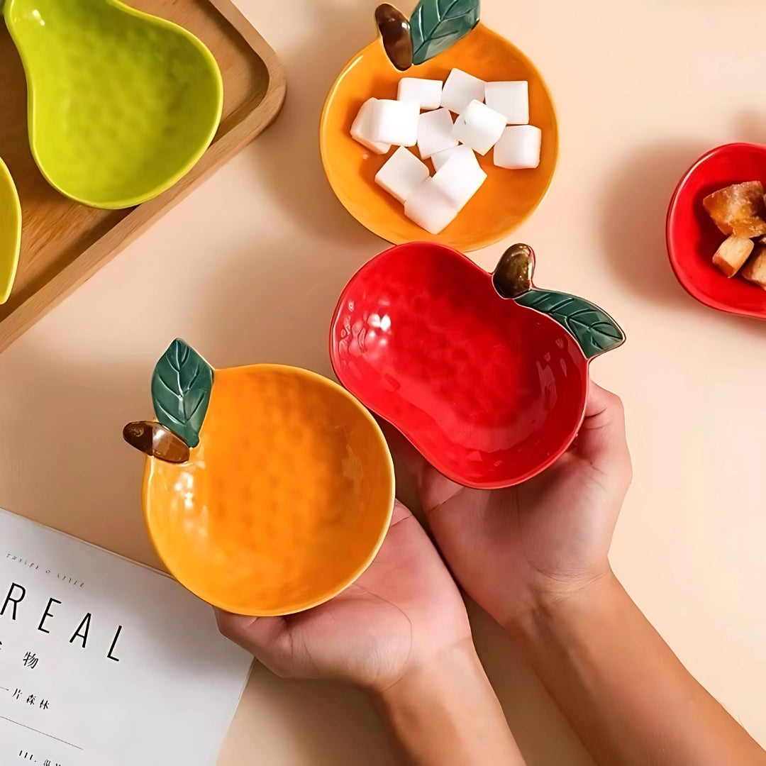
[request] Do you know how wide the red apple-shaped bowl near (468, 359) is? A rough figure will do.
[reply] approximately 0.12 metres
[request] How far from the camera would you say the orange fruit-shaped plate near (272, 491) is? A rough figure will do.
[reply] approximately 0.49 metres
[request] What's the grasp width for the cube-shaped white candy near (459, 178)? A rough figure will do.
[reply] approximately 0.02 metres
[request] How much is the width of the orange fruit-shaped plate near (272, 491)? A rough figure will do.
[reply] approximately 0.11 metres
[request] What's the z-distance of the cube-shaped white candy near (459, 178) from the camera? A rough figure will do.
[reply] approximately 0.50 metres
